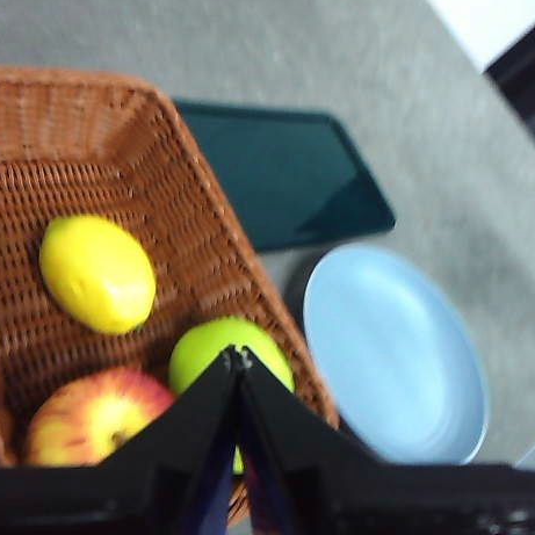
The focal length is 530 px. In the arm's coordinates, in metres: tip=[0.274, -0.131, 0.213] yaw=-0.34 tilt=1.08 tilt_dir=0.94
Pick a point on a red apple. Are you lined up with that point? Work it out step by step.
Red apple: pixel (95, 413)
Spot straight below the gripper: (51, 515)
Offset right in the image ≈ -0.003 m
Offset up in the image ≈ 0.027 m
Image right, in the arm's axes = (cos(yaw), sin(yaw)) = (cos(-0.34), sin(-0.34)) = (0.943, -0.333)
Image up, in the arm's axes = (-sin(yaw), cos(yaw)) = (0.333, 0.943)
Move = offset right × image right + offset up × image up = -0.003 × (0.943, -0.333) + 0.027 × (0.333, 0.943) = (0.006, 0.026) m
Target = tip + move = (0.274, -0.131) + (0.006, 0.026) = (0.280, -0.105) m
Length of the move = √(0.006² + 0.026²) = 0.027 m
Lined up (within 0.02 m)? 0.027 ≥ 0.02, so no
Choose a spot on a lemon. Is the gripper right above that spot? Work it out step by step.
Lemon: pixel (98, 272)
Spot straight below the gripper: (51, 515)
Offset right in the image ≈ -0.013 m, after correcting for the viewing angle (in raw pixels, the point is right of the landing spot)
Offset up in the image ≈ 0.109 m
Image right, in the arm's axes = (cos(yaw), sin(yaw)) = (cos(-0.34), sin(-0.34)) = (0.943, -0.333)
Image up, in the arm's axes = (-sin(yaw), cos(yaw)) = (0.333, 0.943)
Move = offset right × image right + offset up × image up = -0.013 × (0.943, -0.333) + 0.109 × (0.333, 0.943) = (0.024, 0.107) m
Target = tip + move = (0.274, -0.131) + (0.024, 0.107) = (0.298, -0.024) m
Length of the move = √(0.024² + 0.107²) = 0.110 m
Lined up (within 0.02 m)? 0.110 ≥ 0.02, so no
